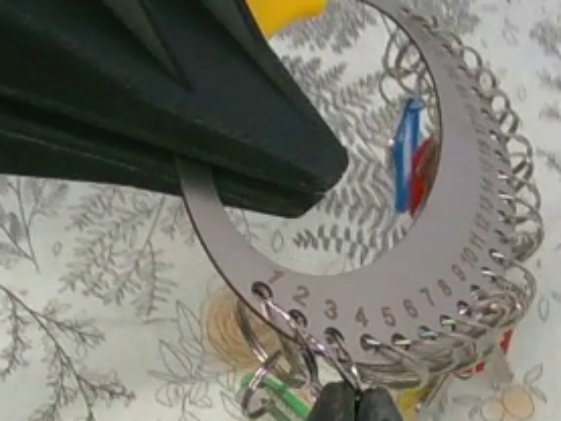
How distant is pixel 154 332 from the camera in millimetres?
290

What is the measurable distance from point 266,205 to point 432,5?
0.258 meters

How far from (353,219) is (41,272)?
0.121m

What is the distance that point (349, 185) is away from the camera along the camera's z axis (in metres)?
0.328

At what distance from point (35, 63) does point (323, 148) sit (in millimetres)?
57

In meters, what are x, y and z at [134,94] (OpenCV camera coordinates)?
(-0.024, -0.019, 0.140)

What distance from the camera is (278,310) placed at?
149 mm

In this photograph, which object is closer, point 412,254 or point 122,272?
point 412,254

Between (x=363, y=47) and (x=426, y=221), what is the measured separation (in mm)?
212

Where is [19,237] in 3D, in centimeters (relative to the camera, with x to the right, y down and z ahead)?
(-10.0, 1.1, 31.7)

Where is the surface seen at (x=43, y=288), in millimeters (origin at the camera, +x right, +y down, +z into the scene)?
(-87, 30, 303)

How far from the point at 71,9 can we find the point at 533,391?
20.3 cm

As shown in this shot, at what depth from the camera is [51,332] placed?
292 mm

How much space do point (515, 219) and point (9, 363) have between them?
188 mm

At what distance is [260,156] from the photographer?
15.3cm

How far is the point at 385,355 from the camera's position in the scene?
6.07 inches

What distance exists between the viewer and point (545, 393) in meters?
0.271

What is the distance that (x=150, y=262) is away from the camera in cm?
30.8

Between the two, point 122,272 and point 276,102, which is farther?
point 122,272

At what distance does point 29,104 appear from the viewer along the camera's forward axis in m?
0.144
